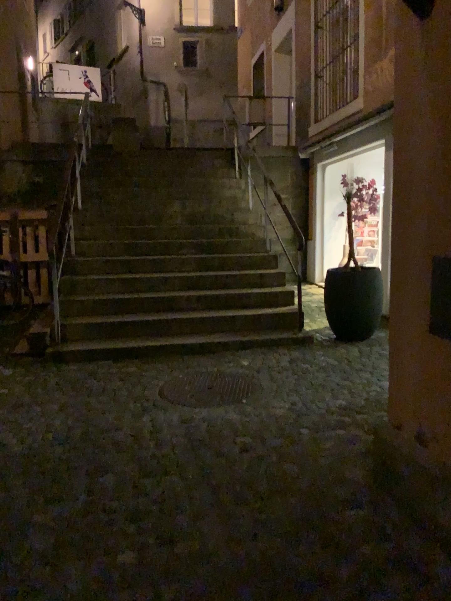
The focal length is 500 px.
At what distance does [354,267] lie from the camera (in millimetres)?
4676

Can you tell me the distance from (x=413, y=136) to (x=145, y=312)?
3.43 meters

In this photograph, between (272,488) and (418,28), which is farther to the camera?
(272,488)

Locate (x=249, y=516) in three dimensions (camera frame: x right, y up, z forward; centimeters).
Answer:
(10, -93, 208)

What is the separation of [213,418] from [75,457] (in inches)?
33.9

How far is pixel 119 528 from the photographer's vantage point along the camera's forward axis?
202 centimetres

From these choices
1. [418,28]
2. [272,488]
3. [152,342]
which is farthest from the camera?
[152,342]

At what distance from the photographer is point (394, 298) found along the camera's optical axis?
2064 millimetres

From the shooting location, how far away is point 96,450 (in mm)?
2643

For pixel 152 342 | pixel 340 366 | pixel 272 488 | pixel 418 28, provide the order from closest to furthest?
pixel 418 28, pixel 272 488, pixel 340 366, pixel 152 342

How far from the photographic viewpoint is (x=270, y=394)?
3.42 m

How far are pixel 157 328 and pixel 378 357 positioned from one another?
201 cm

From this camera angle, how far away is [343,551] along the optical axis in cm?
185

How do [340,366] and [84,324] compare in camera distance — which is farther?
[84,324]

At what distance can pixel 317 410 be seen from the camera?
3.09 metres

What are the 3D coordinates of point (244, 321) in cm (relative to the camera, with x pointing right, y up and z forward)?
(19, -27, 482)

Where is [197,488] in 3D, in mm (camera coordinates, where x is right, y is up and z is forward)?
(-126, -898, 2287)

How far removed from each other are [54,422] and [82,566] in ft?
4.25

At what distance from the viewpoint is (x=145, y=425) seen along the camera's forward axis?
9.72 feet

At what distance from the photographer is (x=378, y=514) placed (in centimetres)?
206

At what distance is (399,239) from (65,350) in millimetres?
3184

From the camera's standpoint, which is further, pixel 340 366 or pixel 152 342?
pixel 152 342

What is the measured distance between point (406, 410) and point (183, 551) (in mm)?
1048
